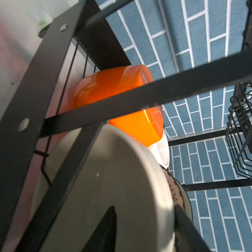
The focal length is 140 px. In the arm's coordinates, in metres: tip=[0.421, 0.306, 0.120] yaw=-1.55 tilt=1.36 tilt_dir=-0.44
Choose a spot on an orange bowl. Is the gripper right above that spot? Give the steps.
Orange bowl: at (116, 81)
Spot straight below the gripper: (43, 217)
Offset right in the image ≈ -0.015 m, after correcting for the viewing angle (in raw pixels, the point is right of the landing spot)
Offset up in the image ≈ 0.122 m
Image right, in the arm's axes = (cos(yaw), sin(yaw)) = (cos(-1.55), sin(-1.55)) = (0.021, -1.000)
Image up, in the arm's axes = (-sin(yaw), cos(yaw)) = (1.000, 0.021)
Move = offset right × image right + offset up × image up = -0.015 × (0.021, -1.000) + 0.122 × (1.000, 0.021) = (0.122, 0.018) m
Goal = tip + move = (0.421, 0.306) + (0.122, 0.018) = (0.543, 0.324) m
Distance to move = √(0.122² + 0.018²) = 0.123 m
Lined up (within 0.02 m)? 0.123 ≥ 0.02, so no
